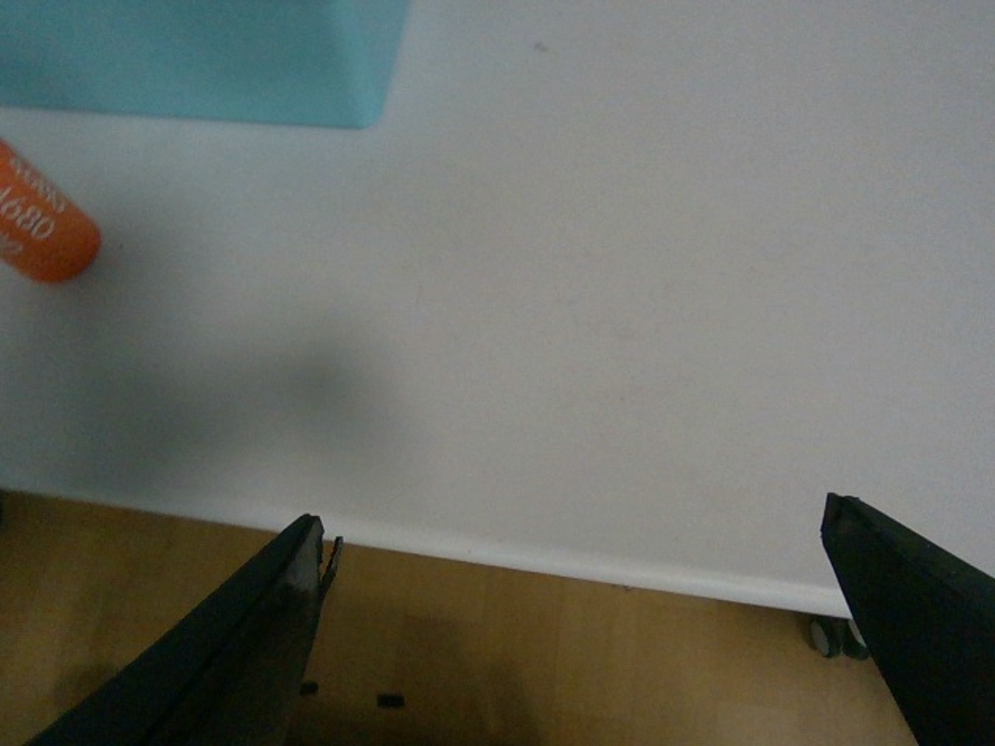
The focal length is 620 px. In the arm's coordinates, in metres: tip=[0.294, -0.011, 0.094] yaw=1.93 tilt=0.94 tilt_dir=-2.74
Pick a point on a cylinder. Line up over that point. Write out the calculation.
Cylinder: at (39, 226)
Going straight down, the gripper lands at: (524, 639)
Gap right in the image ≈ -0.240 m
Gap up in the image ≈ 0.165 m
Image right, in the arm's axes = (cos(yaw), sin(yaw)) = (cos(1.93), sin(1.93)) = (-0.352, 0.936)
Image up, in the arm's axes = (-sin(yaw), cos(yaw)) = (-0.936, -0.352)
Move = gap right * image right + gap up * image up = -0.240 * (-0.352, 0.936) + 0.165 * (-0.936, -0.352) = (-0.070, -0.283) m
New position = tip + move = (0.294, -0.011) + (-0.070, -0.283) = (0.224, -0.294) m
Distance to move = sqrt((-0.070)^2 + (-0.283)^2) = 0.292 m
Already lined up (within 0.02 m)? 0.292 >= 0.02, so no
